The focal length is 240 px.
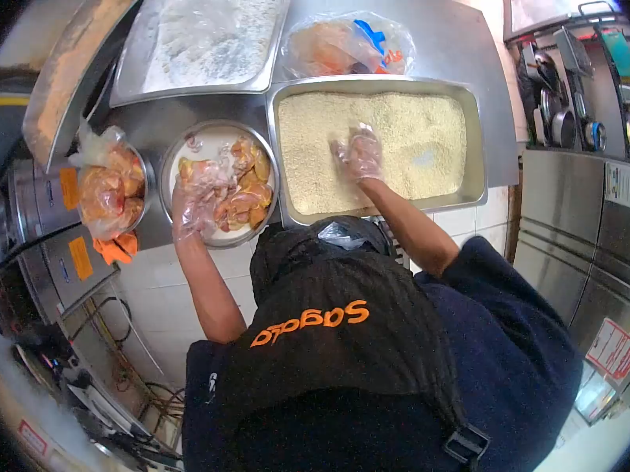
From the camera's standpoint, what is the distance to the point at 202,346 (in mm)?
321

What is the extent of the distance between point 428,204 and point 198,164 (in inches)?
21.67

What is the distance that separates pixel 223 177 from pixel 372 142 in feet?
1.08

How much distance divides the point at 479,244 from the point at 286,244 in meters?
0.32

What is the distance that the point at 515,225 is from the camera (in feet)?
4.57

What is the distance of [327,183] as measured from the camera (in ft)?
1.80

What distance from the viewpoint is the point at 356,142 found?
503 millimetres

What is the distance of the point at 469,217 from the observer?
4.946ft

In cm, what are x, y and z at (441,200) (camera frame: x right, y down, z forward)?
(34.5, -9.5, 59.1)

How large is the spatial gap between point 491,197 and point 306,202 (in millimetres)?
1618

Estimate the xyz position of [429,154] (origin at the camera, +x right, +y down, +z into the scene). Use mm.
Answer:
(304, -217, 566)

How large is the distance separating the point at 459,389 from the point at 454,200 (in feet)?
1.69

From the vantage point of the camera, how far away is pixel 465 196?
1.915ft

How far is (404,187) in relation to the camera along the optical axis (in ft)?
1.91

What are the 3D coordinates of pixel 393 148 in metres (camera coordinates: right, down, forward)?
(0.194, -0.219, 0.554)

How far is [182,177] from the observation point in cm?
39.8

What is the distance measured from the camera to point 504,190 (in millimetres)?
1438
